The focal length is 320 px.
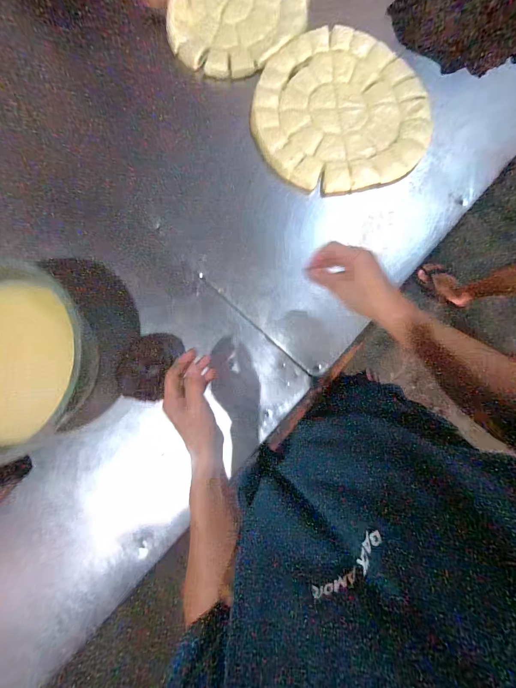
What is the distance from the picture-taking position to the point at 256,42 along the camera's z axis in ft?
1.999

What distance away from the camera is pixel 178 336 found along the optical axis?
1.878 ft

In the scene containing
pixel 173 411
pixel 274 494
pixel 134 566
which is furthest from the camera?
pixel 134 566

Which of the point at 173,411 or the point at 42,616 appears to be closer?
the point at 173,411

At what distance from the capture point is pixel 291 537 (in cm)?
42.9

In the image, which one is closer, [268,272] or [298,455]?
[298,455]

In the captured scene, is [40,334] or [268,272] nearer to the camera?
[268,272]

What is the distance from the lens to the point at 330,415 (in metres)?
0.516

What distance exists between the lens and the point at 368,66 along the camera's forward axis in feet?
1.888

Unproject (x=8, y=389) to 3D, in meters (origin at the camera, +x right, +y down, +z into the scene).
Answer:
(-0.475, 0.087, 0.607)

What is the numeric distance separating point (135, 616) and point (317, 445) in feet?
1.314

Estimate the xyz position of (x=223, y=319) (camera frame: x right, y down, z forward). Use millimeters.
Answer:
(-60, -43, 561)

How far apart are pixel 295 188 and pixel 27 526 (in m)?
0.749

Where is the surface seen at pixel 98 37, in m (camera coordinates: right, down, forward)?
(-0.297, -0.572, 0.595)

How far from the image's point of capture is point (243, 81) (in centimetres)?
60.6

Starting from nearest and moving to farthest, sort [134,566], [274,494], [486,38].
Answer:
[274,494]
[134,566]
[486,38]

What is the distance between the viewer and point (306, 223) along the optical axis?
0.566 meters

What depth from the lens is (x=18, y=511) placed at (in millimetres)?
536

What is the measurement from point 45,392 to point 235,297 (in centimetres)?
47.4

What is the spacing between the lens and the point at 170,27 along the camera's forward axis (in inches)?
23.76

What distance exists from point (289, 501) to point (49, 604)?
451mm

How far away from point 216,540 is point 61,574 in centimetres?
34.5

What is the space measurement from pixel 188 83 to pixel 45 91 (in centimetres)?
25.0
